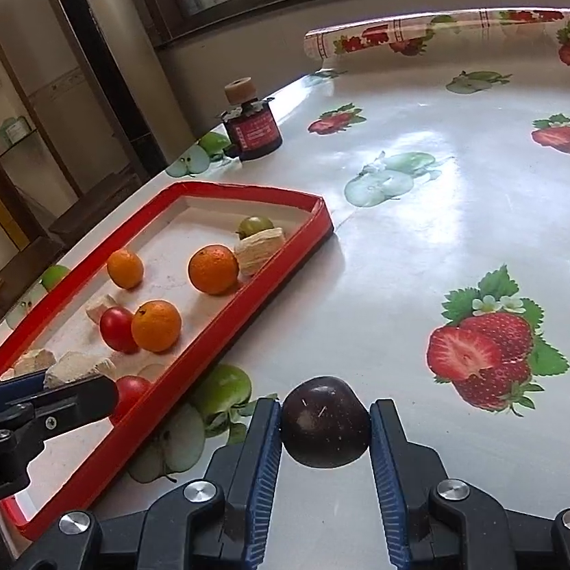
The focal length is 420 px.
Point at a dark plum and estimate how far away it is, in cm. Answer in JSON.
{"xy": [327, 431], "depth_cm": 10.6}
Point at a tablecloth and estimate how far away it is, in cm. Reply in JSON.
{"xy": [551, 256], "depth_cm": 23.6}
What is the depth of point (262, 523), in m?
0.078
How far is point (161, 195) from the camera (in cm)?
40.3
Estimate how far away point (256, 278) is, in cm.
25.5
